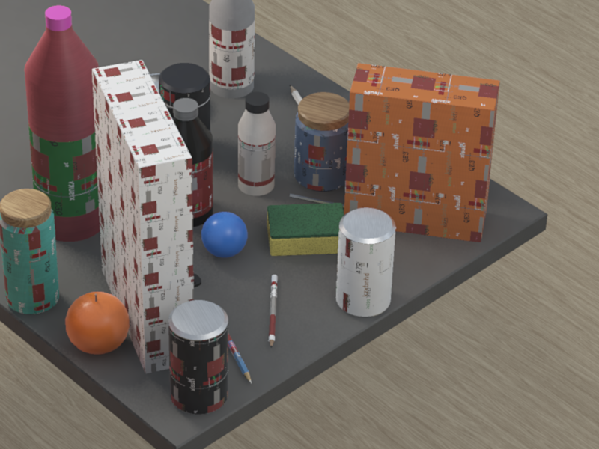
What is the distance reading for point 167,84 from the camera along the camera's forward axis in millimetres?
2577

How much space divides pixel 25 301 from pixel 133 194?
0.884ft

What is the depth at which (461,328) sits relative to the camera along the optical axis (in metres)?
3.55

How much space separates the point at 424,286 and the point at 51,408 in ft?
3.58

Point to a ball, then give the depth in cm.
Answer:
[224,234], 246.5 cm

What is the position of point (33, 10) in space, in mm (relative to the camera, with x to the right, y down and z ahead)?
(-385, -309, 2922)

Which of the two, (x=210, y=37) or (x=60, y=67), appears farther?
(x=210, y=37)

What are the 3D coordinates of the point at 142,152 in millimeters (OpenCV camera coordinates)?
(-168, -77, 2168)

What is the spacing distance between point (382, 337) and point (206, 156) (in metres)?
1.10

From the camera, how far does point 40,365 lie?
345.2cm

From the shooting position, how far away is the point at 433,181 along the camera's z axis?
2490 millimetres

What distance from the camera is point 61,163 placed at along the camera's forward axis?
2442 millimetres

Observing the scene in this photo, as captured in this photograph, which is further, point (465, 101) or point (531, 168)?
point (531, 168)

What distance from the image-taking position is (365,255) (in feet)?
7.73

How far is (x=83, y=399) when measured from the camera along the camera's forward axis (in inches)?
133.51

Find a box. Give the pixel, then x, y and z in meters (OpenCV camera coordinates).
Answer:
(421, 149), at (0.149, -0.092, 2.462)

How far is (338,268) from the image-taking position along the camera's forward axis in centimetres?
240.4

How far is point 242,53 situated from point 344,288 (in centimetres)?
46.3

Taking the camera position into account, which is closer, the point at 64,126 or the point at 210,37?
the point at 64,126
